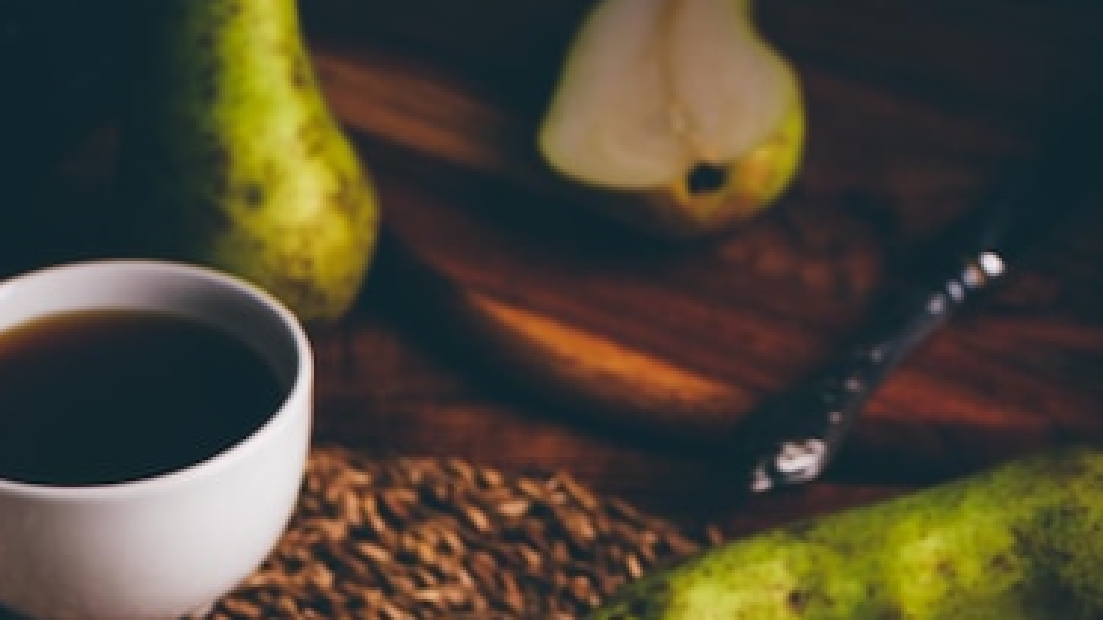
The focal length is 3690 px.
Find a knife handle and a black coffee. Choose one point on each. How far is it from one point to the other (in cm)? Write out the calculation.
Knife handle: pixel (855, 378), depth ≈ 90.6 cm
Black coffee: pixel (99, 398), depth ≈ 84.2 cm
Gap in the image plane ≈ 17.9 cm
Depth gap = 90.6 - 84.2 = 6.4 cm
Straight-line distance = sqrt(gap in the image plane^2 + depth gap^2) = sqrt(17.9^2 + 6.4^2) = 19.0 cm
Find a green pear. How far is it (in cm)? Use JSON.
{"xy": [247, 69], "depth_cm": 90.2}
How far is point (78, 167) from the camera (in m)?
1.012
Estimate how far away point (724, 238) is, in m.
0.981
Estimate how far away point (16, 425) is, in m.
0.832
